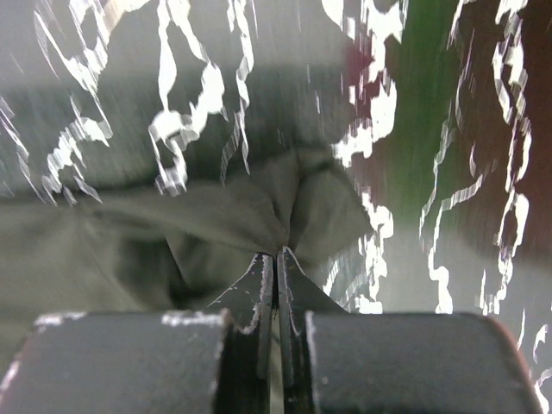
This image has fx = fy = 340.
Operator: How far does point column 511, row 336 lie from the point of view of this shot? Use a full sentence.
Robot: Measured from the camera, point column 511, row 336 is 25.7 cm away.
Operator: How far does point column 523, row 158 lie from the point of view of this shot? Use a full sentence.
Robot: Measured from the camera, point column 523, row 158 is 23.0 cm away.
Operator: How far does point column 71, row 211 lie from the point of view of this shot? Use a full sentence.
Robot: Measured from the camera, point column 71, row 211 is 20.7 cm away.
